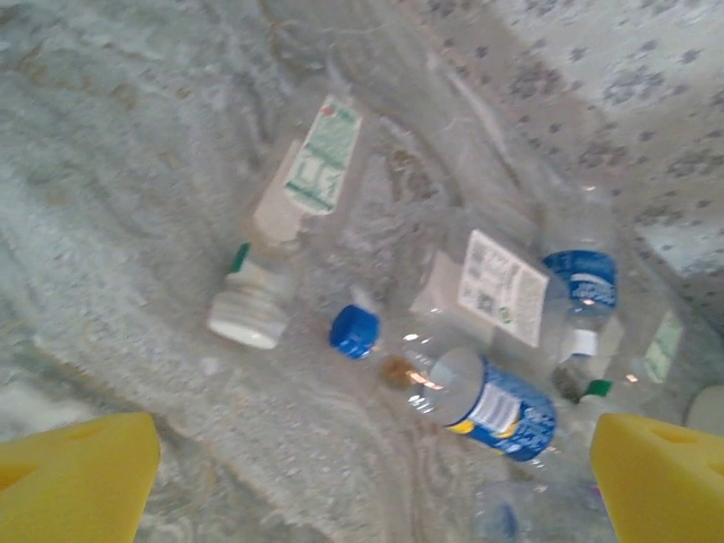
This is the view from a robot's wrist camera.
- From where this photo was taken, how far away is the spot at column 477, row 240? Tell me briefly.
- About 12.6 in.
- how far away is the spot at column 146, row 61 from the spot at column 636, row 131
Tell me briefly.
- I'd say 17.3 in.
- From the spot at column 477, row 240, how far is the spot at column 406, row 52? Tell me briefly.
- roughly 7.7 in
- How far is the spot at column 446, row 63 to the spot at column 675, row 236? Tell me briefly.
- Straight line: 14.1 in.
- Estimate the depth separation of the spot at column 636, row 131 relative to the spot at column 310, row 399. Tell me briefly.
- The spot at column 636, row 131 sits 6.1 in further back.
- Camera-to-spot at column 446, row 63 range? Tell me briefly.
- 16.6 in.
